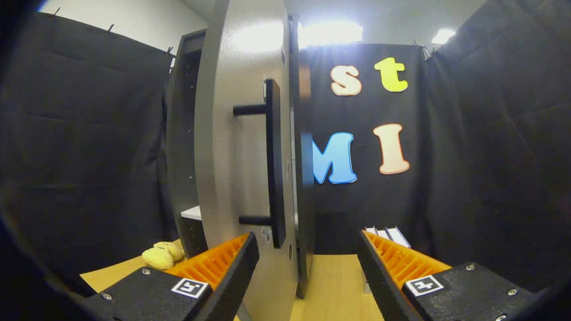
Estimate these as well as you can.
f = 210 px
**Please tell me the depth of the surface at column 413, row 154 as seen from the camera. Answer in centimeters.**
96.5 cm.

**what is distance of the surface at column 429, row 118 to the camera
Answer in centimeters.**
95.2 cm.

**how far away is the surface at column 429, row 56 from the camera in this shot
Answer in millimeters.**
993 mm.

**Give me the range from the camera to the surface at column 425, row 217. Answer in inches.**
35.6 in.

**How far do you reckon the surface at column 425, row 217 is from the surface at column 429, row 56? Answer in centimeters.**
114.2 cm.

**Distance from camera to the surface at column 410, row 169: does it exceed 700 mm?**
Yes.

